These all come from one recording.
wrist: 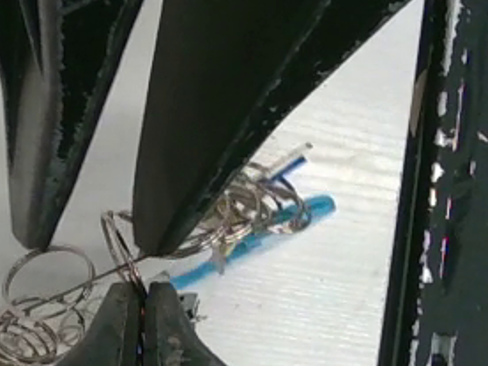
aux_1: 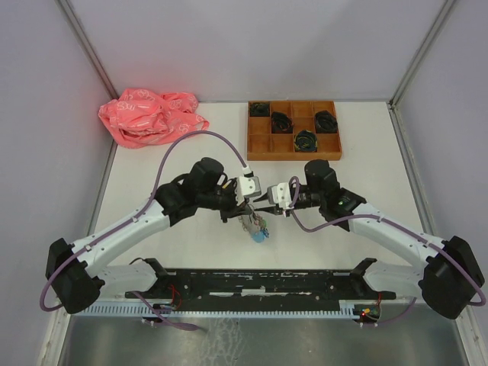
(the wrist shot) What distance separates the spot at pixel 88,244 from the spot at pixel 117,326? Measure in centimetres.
20.9
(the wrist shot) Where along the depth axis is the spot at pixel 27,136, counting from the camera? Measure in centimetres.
10.6
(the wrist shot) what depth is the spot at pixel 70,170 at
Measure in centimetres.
10.3
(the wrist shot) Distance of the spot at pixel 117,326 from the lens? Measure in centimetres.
11.0
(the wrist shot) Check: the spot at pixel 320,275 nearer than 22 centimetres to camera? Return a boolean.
False
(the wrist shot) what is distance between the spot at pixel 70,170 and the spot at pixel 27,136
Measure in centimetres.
1.0
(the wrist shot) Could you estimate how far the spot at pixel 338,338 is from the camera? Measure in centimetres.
32.6
